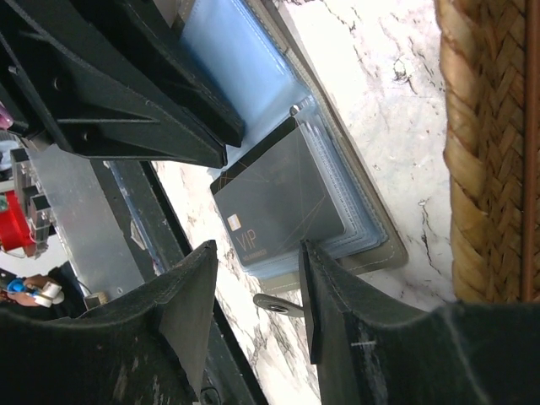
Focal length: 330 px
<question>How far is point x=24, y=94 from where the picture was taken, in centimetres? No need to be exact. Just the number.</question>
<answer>15</answer>
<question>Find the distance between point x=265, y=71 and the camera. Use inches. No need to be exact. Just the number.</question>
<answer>6</answer>
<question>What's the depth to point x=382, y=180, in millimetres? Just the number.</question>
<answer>134</answer>
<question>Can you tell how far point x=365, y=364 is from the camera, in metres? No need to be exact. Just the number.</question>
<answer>0.05</answer>
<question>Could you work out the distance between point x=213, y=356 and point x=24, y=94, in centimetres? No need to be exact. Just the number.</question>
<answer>26</answer>
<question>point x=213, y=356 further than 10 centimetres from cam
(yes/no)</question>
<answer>yes</answer>
